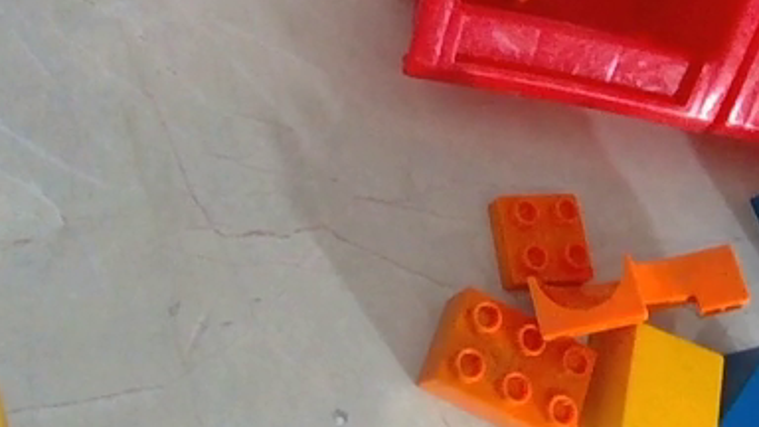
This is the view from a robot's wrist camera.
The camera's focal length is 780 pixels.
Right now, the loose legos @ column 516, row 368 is 15.9 cm from the gripper tips.
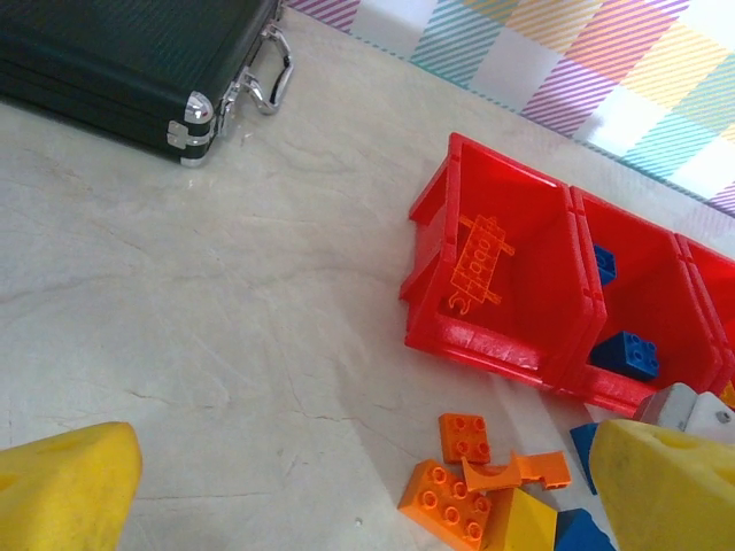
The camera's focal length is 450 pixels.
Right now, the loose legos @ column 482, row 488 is 20.3 cm from the gripper tips.
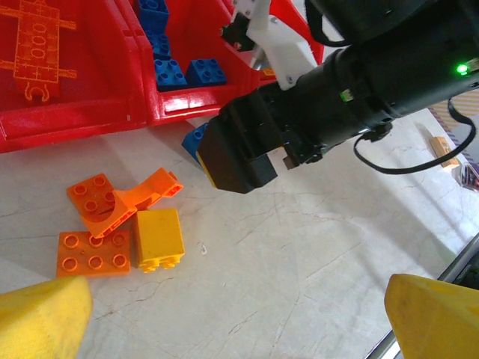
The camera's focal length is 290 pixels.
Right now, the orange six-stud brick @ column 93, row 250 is 15.7 cm from the gripper tips.
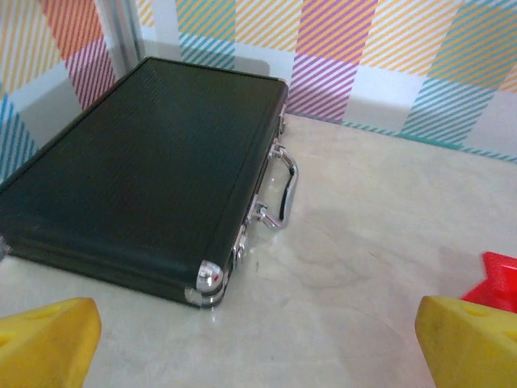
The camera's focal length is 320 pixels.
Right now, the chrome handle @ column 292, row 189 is 27.1 cm from the gripper tips.
